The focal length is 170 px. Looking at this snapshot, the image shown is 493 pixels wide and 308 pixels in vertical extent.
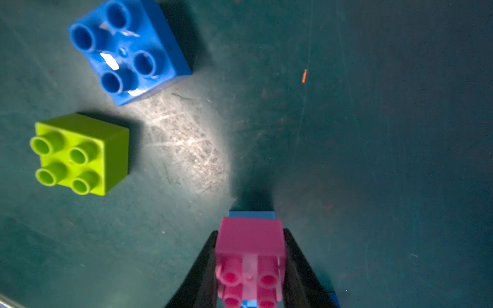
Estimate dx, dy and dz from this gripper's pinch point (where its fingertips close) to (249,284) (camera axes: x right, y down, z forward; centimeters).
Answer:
(-0.3, 0.7, -1.5)

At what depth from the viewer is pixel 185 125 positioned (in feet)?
0.326

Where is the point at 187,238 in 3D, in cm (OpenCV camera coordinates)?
(-4.3, 6.2, 12.9)

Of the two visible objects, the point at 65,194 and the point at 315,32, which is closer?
the point at 315,32

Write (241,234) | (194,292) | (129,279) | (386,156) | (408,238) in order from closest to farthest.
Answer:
(194,292), (241,234), (386,156), (408,238), (129,279)

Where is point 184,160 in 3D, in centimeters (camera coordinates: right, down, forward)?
(-3.7, 0.6, 10.7)

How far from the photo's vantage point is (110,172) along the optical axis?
0.094 metres

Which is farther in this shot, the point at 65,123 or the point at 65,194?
the point at 65,194

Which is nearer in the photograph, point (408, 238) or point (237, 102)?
point (237, 102)

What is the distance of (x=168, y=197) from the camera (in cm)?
11.7

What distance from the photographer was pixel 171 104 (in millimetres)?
95

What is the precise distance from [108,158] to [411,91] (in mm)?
161

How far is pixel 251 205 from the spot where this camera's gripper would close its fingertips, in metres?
0.028

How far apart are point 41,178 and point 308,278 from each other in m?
0.129

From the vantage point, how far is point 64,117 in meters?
0.091

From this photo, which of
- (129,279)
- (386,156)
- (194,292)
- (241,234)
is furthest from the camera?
(129,279)

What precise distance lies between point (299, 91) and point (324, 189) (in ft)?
0.198

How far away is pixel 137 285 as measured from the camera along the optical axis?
0.149 meters

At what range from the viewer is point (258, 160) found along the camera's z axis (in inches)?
4.17

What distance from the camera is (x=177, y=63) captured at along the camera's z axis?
0.076m

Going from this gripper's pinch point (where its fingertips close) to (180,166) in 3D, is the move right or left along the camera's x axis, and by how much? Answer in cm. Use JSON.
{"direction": "left", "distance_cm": 4.6}

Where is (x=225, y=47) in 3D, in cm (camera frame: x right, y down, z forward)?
(-1.0, -4.7, 8.5)

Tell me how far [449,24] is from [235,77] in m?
0.102

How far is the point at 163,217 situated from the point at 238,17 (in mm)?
124

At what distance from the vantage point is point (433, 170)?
0.346 feet

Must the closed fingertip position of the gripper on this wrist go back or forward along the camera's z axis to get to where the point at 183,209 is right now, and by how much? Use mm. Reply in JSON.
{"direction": "forward", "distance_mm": 25}

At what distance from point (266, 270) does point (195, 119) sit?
0.077 meters
